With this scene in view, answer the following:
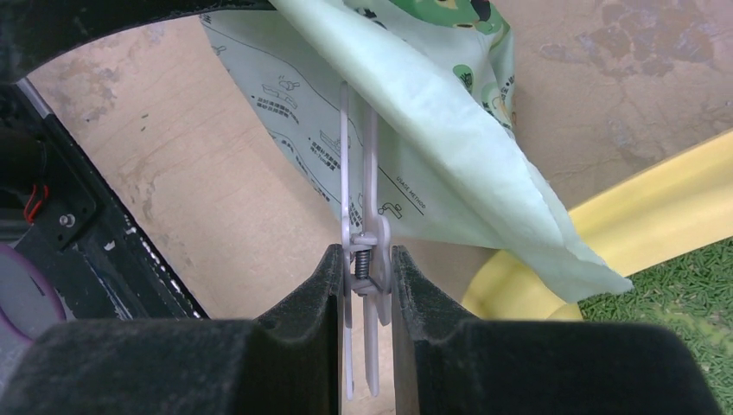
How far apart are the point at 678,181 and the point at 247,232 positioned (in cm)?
31.3

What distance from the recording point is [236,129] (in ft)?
1.149

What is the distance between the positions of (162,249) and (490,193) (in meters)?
0.351

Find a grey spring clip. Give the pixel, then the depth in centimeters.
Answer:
(371, 186), 16.6 centimeters

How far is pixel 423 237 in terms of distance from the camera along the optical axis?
0.189 meters

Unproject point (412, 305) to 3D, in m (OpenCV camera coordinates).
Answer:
(0.009, 0.021, 0.085)

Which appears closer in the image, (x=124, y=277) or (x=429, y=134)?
(x=429, y=134)

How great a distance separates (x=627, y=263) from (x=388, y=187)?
0.119m

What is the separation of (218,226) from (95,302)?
0.155 m

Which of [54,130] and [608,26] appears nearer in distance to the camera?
[608,26]

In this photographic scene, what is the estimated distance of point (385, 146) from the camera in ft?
0.558

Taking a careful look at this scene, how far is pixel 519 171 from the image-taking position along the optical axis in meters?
0.108

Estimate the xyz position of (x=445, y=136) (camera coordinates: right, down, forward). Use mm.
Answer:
(21, -22, 108)

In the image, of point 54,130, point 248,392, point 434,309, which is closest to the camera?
point 248,392

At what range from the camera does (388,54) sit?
0.367 feet

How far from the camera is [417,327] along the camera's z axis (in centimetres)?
7.0

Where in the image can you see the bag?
(415, 95)

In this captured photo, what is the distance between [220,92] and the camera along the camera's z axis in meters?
0.356

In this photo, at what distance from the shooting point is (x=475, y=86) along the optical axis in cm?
17.3

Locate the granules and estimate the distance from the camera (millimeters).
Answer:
(692, 298), 255 millimeters
